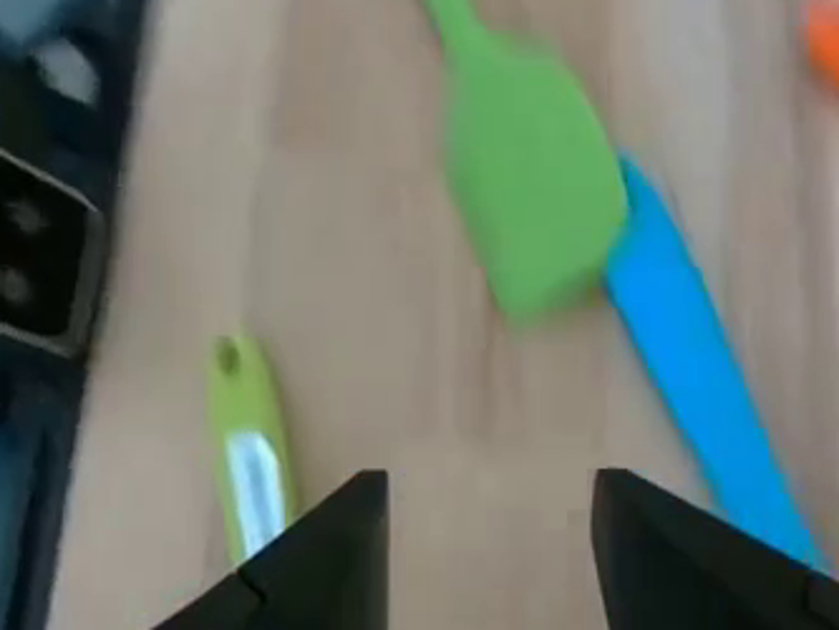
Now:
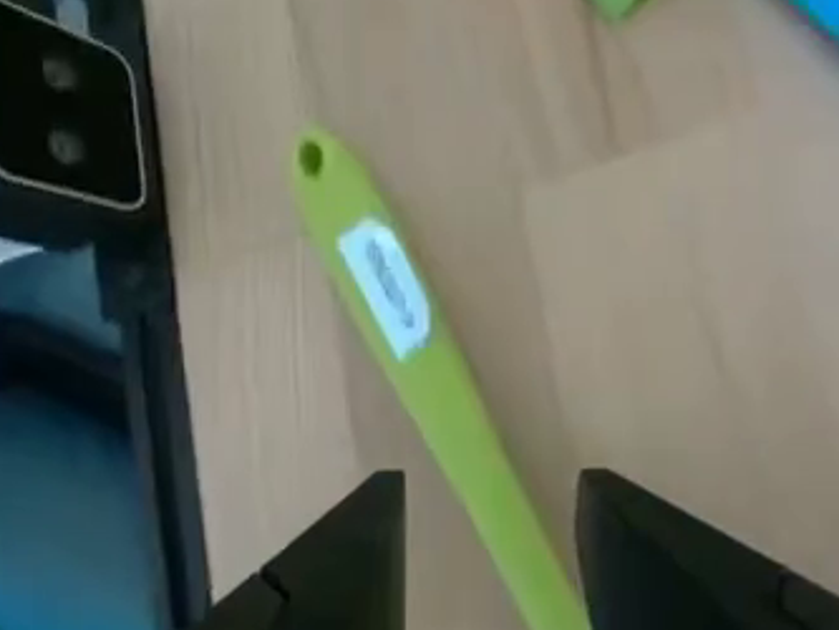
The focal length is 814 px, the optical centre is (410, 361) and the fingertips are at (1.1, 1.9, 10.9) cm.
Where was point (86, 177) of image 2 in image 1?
[24, 315]
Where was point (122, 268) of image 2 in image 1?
[36, 388]
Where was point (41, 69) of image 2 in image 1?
[15, 209]
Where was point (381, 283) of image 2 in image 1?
[253, 489]
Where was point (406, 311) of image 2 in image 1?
[265, 518]
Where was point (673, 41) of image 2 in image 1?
[553, 364]
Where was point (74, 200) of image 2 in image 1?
[7, 338]
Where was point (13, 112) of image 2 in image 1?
out of view
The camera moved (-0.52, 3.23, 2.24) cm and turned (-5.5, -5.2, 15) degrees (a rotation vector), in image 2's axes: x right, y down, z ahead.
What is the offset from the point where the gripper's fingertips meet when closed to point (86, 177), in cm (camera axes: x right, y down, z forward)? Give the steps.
Same point in image 1: (24, 315)
Lens distortion: small
Corrected for the turn = (24, 315) rotated by (5.5, 5.2, -15) degrees = (100, 329)
Parallax in y = 329 - 177 = 152 px
Pixels from centre = 329 - 361 = -32 px
Depth = (focal length · move down - pixels from centre · move ahead) / parallax = (814 · 3.23 - (-32) · 2.24) / 152 = (2629.22 - (-71.68)) / 152 = 2700.9 / 152 = 17.8 cm
Right of the camera = (x - centre x) · depth / focal length = (86 - 410) · 17.8 / 814 = -7.1 cm
Down from the camera = (y - centre y) · depth / focal length = (177 - 361) · 17.8 / 814 = -4.0 cm
From the fingertips = (right, down, depth) - fingertips = (-7.1, -4.0, 17.8) - (1.1, 1.9, 10.9) = (-8.2, -5.9, 6.9) cm
Would closing now pinch that exact spot? no
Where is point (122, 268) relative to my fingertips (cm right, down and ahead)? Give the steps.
Same point in image 1: (36, 388)
Lens distortion: small
Corrected for the turn = (36, 388) rotated by (5.5, 5.2, -15) degrees = (131, 394)
Parallax in y = 394 - 268 = 126 px
Pixels from centre = 394 - 361 = 33 px
Depth = (focal length · move down - pixels from centre · move ahead) / parallax = (814 · 3.23 - 33 · 2.24) / 126 = (2629.22 - 73.92) / 126 = 2555.3 / 126 = 20.3 cm
Right of the camera = (x - centre x) · depth / focal length = (122 - 410) · 20.3 / 814 = -7.2 cm
Down from the camera = (y - centre y) · depth / focal length = (268 - 361) · 20.3 / 814 = -2.3 cm
From the fingertips = (right, down, depth) - fingertips = (-7.2, -2.3, 20.3) - (1.1, 1.9, 10.9) = (-8.3, -4.2, 9.4) cm
Would closing now pinch that exact spot? no
